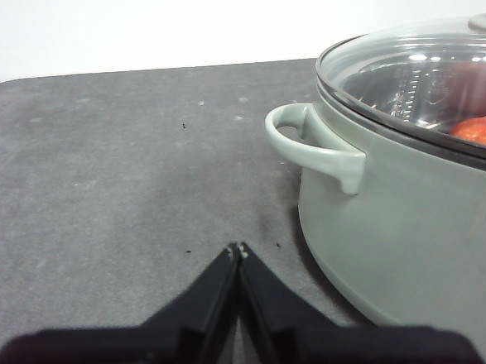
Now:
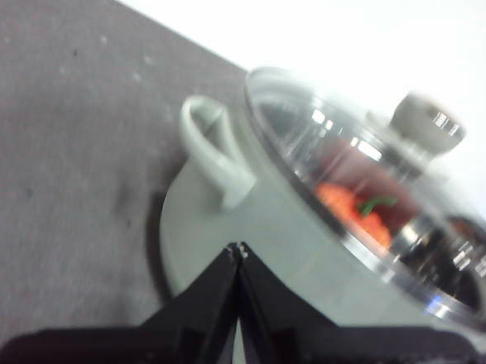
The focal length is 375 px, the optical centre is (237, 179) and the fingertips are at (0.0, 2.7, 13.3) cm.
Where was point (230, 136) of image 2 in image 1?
[324, 126]
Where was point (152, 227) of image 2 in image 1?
[301, 241]
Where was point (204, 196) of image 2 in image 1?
[327, 191]
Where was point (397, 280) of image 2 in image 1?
out of view
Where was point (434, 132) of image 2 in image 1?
out of view
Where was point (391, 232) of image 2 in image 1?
out of view
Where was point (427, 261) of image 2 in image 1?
out of view
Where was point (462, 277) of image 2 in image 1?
out of view
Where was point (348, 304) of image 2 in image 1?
out of view
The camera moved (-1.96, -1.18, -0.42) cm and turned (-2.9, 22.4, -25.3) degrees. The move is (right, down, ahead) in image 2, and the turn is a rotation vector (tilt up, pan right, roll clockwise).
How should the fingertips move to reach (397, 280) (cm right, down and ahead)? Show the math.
Match in image 1: out of view, so can't triangulate
Depth by eye ≈ 17.9 cm
Right of the camera = (x - centre x) * depth / focal length = (397 - 237) * 17.9 / 375 = 7.6 cm
Down from the camera = (y - centre y) * depth / focal length = (280 - 179) * 17.9 / 375 = 4.8 cm
From the fingertips = (right, down, depth) - fingertips = (7.6, 4.8, 17.9) - (0.0, 2.7, 13.3) = (7.6, 2.1, 4.6) cm
Between the fingers? no
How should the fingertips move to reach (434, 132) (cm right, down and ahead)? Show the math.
Match in image 1: out of view, so can't triangulate
Depth by eye ≈ 23.8 cm
Right of the camera = (x - centre x) * depth / focal length = (434 - 237) * 23.8 / 375 = 12.5 cm
Down from the camera = (y - centre y) * depth / focal length = (132 - 179) * 23.8 / 375 = -3.0 cm
From the fingertips = (right, down, depth) - fingertips = (12.5, -3.0, 23.8) - (0.0, 2.7, 13.3) = (12.5, -5.7, 10.5) cm
Between the fingers? no
